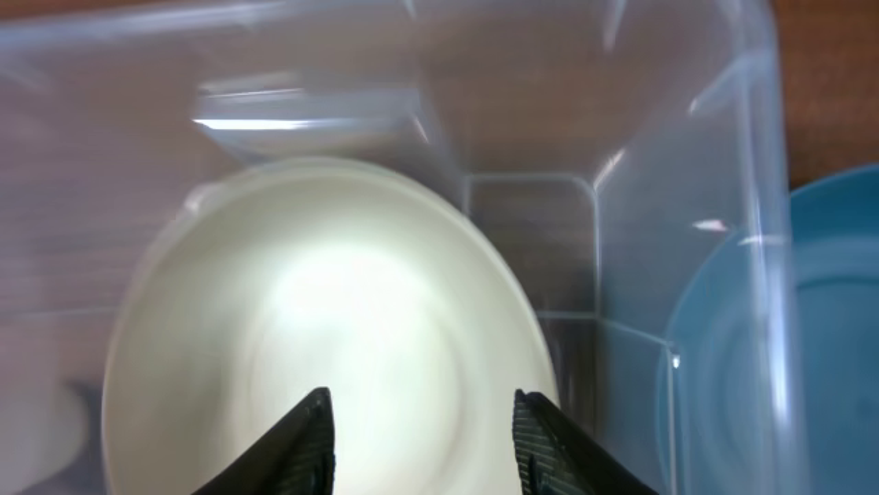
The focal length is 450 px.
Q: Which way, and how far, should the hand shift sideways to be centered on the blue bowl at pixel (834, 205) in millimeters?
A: Right: 180 millimetres.
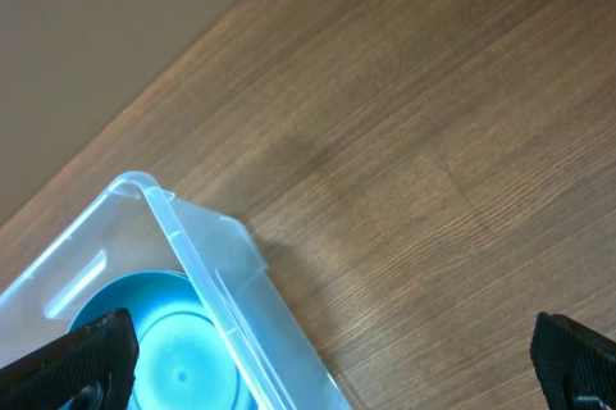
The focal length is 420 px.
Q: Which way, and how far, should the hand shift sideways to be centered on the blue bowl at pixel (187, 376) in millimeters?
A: Left: 145 millimetres.
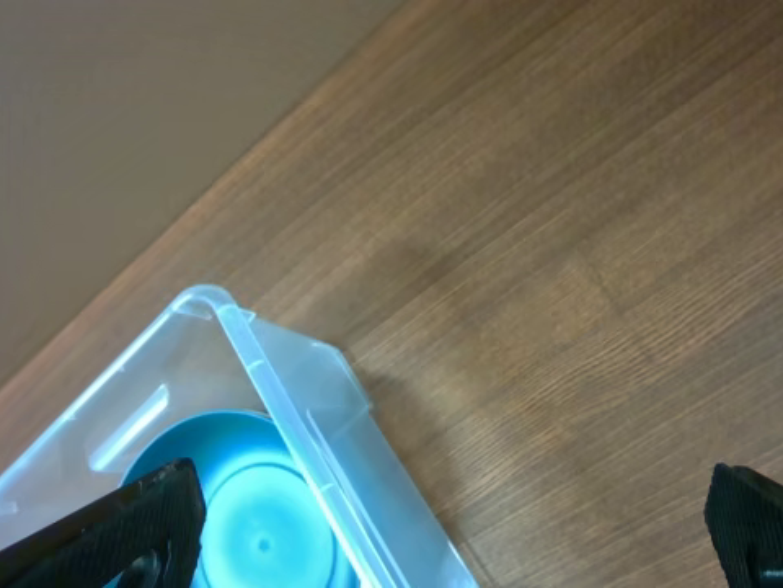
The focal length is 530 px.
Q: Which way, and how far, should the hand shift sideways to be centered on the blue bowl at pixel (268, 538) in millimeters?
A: Left: 146 millimetres.
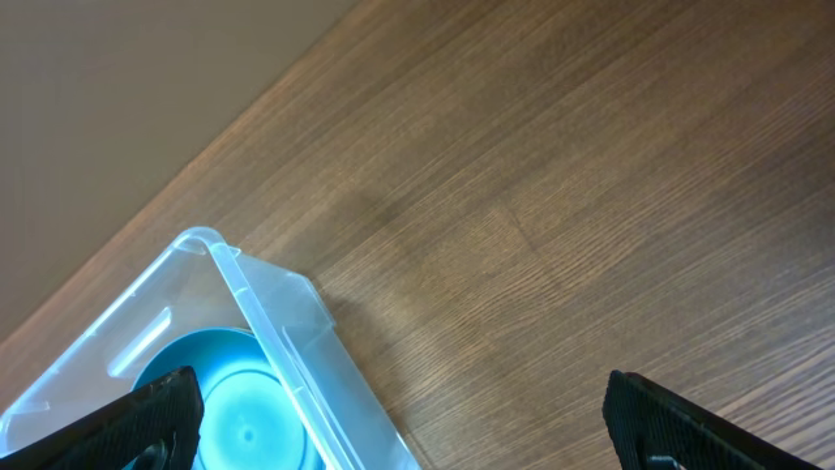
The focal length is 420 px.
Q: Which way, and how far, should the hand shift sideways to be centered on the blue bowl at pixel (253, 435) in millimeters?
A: Left: 145 millimetres.
